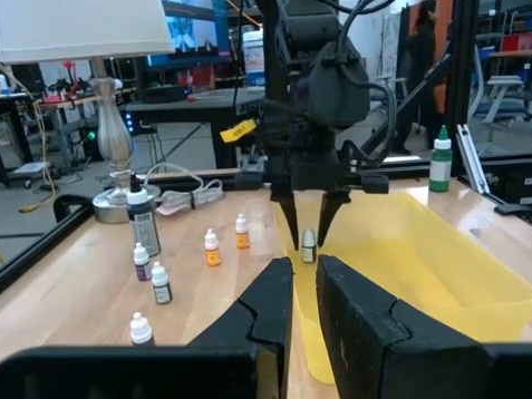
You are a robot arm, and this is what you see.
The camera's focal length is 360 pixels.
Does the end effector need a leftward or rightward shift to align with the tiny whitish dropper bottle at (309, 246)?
right

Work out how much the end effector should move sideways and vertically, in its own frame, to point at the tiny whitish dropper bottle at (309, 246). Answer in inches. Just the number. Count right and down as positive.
(1.7, 6.0)

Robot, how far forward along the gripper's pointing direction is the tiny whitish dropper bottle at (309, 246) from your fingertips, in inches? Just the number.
12.3

